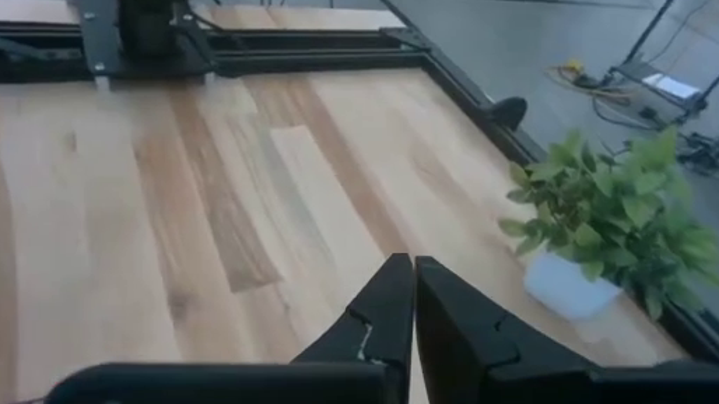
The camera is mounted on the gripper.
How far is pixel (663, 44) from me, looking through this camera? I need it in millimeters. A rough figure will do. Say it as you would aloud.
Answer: three thousand seventy-eight millimetres
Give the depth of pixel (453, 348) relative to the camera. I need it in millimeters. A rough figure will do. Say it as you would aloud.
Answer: seventy-two millimetres
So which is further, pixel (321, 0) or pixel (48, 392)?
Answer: pixel (321, 0)
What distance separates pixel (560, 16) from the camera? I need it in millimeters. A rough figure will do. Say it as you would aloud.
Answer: three thousand nine hundred seventy-five millimetres
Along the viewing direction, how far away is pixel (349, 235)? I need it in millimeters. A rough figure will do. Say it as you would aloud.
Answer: four hundred eight millimetres
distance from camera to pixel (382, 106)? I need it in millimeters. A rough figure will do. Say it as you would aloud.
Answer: five hundred seventy millimetres
